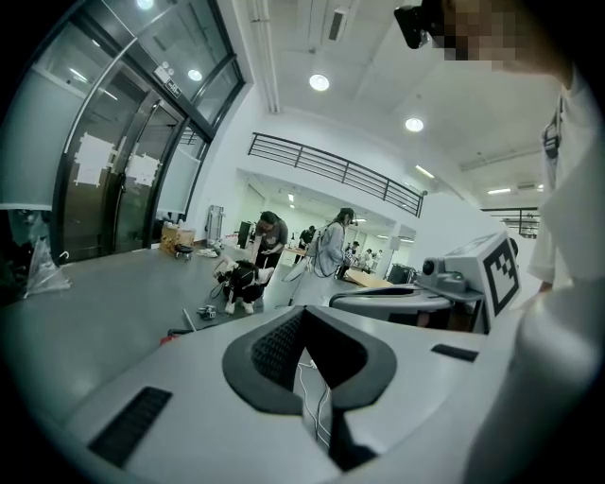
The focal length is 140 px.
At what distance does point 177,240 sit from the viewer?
212.6 centimetres

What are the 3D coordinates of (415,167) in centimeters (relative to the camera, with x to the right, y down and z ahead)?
(483.2, -308.8, 489.5)

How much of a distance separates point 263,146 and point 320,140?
1882mm

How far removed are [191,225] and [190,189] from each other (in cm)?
81.1

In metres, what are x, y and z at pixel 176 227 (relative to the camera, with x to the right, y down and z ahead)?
(-2.365, -0.213, 2.128)

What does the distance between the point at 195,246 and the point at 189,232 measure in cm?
64.0

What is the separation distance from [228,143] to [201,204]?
164.7 centimetres

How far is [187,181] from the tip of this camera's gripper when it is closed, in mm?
3634

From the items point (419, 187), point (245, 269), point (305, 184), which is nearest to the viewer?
point (245, 269)

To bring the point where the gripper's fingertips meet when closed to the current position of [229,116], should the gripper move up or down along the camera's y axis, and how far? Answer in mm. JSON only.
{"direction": "up", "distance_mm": 2991}

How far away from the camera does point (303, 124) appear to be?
4060mm

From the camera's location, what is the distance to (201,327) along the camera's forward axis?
1.058m

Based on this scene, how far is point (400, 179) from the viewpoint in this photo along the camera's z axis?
4.516 meters

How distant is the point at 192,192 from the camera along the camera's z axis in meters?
2.661

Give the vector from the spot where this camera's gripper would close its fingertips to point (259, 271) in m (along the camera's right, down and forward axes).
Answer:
(-0.514, 0.322, 1.453)

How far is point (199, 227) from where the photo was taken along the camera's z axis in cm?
300.8

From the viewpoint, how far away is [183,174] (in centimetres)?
225.0

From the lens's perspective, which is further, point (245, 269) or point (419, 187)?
point (419, 187)

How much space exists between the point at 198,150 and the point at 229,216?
2.306 m

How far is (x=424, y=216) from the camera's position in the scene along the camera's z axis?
4.267 m

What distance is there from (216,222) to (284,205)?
4612 mm

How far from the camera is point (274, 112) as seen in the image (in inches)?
155.25

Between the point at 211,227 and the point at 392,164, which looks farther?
the point at 392,164

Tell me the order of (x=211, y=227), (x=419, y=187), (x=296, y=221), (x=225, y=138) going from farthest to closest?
(x=296, y=221) > (x=419, y=187) > (x=211, y=227) > (x=225, y=138)

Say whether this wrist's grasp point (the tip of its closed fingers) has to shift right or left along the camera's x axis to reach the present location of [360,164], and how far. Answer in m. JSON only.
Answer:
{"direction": "right", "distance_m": 1.901}

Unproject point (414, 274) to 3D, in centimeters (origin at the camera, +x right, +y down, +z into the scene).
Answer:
(317.9, 103.3, 345.4)

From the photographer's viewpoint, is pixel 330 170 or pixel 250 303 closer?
pixel 250 303
